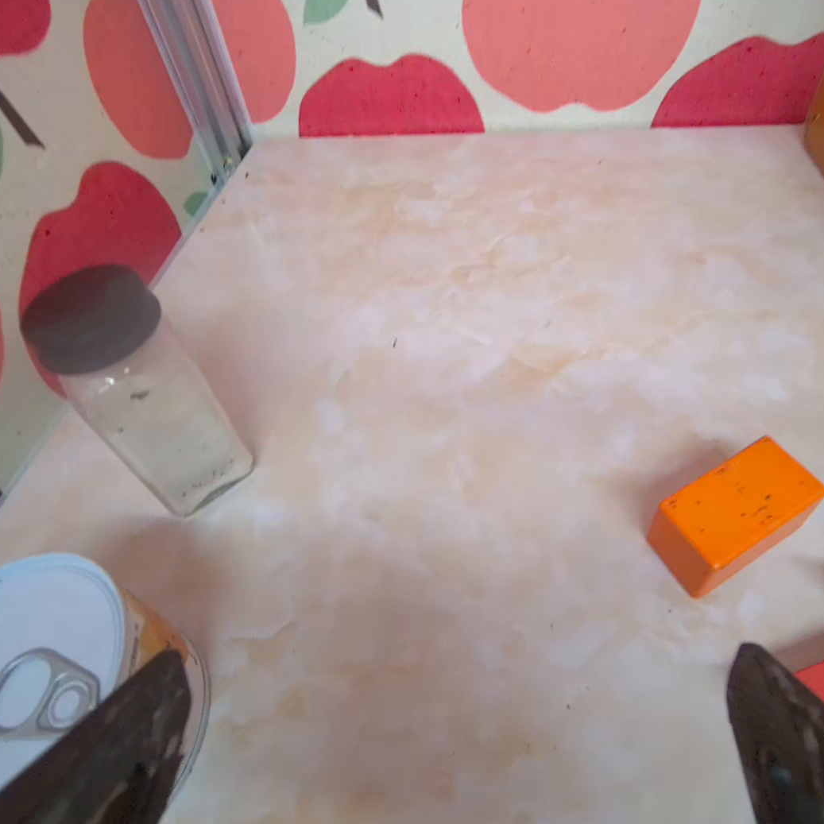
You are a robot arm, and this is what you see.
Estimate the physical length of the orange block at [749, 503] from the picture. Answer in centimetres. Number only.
6.4
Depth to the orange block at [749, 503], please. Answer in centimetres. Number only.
20.3
